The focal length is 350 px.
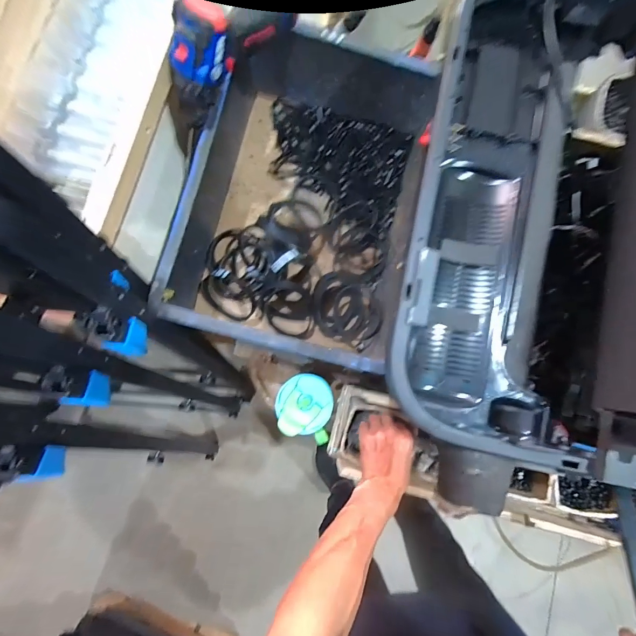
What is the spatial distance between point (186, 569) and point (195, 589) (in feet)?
0.218

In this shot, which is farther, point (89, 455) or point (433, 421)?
point (89, 455)

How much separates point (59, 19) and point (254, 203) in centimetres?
78.5

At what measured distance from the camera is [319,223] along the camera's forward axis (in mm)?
647

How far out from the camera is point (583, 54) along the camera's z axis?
0.409 m

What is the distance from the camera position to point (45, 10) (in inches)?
33.48

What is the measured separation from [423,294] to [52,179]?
974 mm

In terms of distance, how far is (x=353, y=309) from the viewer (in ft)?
2.110

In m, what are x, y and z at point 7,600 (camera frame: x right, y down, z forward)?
(-0.966, 0.877, 1.098)

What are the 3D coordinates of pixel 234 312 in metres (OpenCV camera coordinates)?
(-0.151, -0.010, 0.641)

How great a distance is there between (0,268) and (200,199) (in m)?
0.315

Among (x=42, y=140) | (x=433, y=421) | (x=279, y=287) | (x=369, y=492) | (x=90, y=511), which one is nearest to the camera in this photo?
(x=433, y=421)

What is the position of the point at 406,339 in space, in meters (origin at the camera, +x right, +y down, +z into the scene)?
(0.078, 0.019, 0.312)

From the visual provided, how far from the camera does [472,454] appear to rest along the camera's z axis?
33.4cm

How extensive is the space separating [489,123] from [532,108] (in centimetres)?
4.8

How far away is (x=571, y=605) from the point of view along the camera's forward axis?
1057mm

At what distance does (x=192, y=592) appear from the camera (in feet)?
3.630

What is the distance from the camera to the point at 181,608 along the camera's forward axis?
1090 mm

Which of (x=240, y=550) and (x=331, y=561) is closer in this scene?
(x=331, y=561)

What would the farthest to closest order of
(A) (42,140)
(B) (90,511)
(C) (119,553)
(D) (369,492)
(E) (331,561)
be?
(B) (90,511)
(C) (119,553)
(A) (42,140)
(D) (369,492)
(E) (331,561)

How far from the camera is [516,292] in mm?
351

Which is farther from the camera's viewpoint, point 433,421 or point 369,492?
point 369,492

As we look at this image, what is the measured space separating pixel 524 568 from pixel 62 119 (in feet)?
6.007
